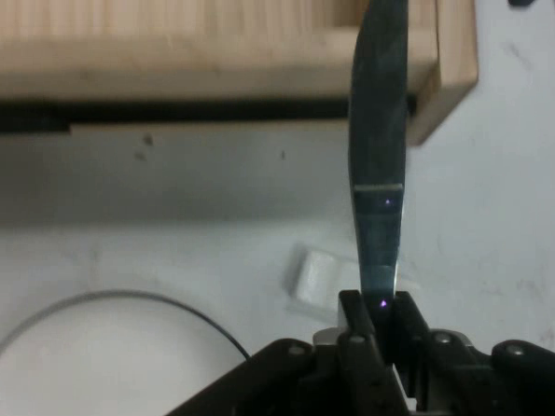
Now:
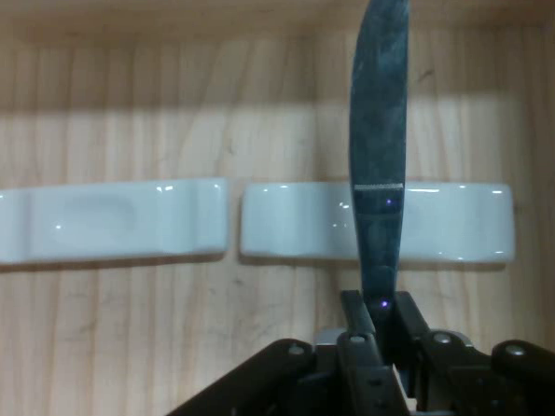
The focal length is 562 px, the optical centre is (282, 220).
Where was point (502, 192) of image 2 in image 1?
out of view
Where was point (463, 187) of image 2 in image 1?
out of view
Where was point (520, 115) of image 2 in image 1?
out of view
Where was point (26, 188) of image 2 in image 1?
out of view
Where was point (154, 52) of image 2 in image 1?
out of view
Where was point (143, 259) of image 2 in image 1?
out of view
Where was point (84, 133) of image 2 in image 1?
out of view
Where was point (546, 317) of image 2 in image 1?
out of view
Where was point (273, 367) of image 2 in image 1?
on the gripper
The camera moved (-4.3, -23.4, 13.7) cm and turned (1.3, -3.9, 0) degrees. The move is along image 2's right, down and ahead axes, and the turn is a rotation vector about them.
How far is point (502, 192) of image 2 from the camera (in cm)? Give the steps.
Match in image 1: out of view, so can't triangulate
Estimated depth: about 23.8 cm
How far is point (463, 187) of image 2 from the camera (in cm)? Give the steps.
Match in image 1: out of view, so can't triangulate
Estimated depth: about 23.9 cm
